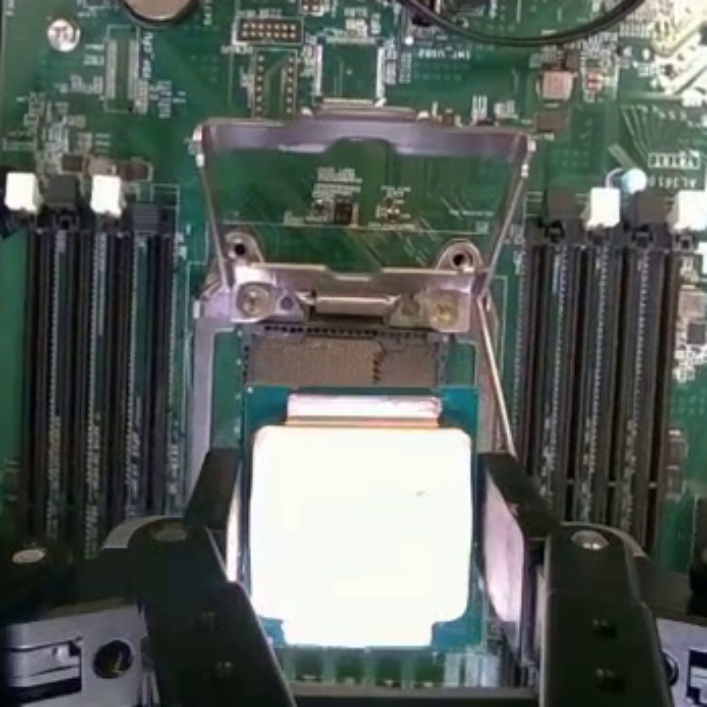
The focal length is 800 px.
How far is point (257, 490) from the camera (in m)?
0.141
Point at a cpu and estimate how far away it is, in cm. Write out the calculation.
Position in the image: (363, 534)
Edges: (358, 646), (362, 395)
Apparent size = sqrt((362 - 358)^2 + (646 - 395)^2) = 251 px
Real size: about 4.3 cm
Distance from the camera = focal length * real size / apparent size = 800 * 4.3 / 251 = 13.7 cm
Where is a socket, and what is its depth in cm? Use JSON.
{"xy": [351, 353], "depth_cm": 20.0}
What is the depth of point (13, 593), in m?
0.092
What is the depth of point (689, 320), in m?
0.203
